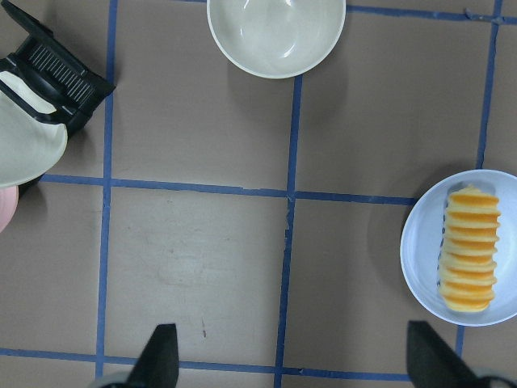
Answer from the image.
### How much space is there between your fingertips and the pink plate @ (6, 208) in centimetres? Tell me briefly.
It measures 44.3 centimetres.

